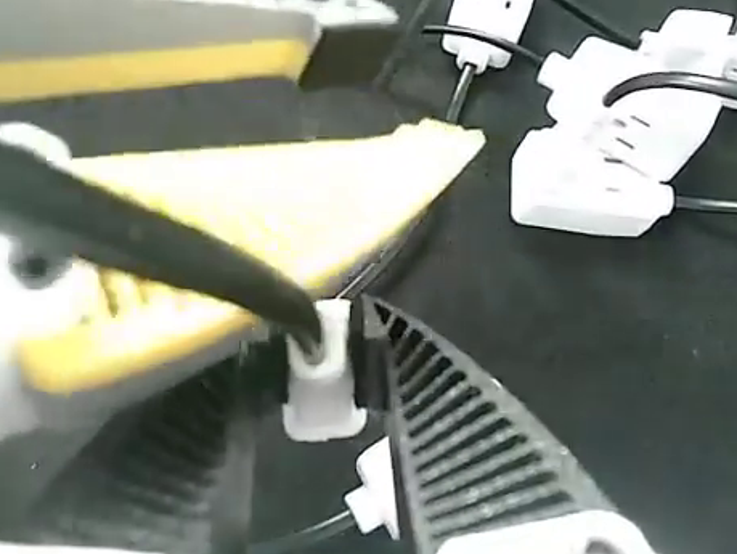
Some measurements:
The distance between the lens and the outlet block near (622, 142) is 243mm.
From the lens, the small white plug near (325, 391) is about 125mm away.
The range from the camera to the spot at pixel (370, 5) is 117mm.
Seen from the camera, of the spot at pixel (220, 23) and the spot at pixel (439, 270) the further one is the spot at pixel (439, 270).
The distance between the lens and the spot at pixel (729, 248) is 264mm.
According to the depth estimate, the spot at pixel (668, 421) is 240mm from the camera.
